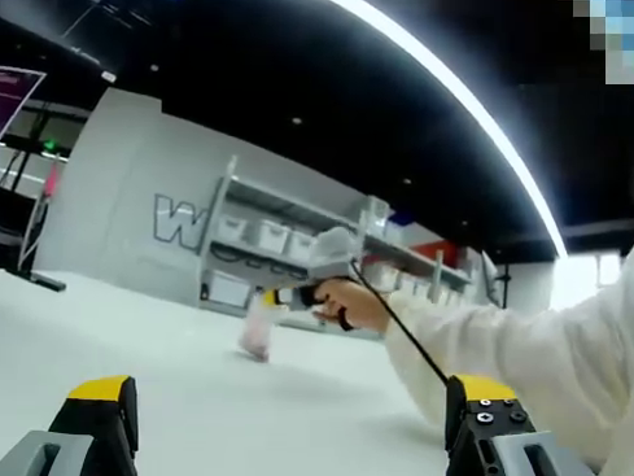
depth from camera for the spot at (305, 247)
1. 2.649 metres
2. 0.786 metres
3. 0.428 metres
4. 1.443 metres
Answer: 1
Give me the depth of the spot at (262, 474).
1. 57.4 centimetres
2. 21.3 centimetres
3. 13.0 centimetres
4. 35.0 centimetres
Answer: 3
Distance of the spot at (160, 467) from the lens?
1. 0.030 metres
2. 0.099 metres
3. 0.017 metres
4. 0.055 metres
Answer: 2
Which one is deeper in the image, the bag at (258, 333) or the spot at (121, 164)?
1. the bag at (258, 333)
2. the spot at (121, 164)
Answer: 2
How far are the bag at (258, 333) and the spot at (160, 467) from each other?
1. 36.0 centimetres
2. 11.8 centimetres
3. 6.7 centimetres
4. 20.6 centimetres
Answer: 1
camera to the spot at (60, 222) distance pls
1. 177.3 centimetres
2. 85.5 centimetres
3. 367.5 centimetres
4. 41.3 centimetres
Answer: 1
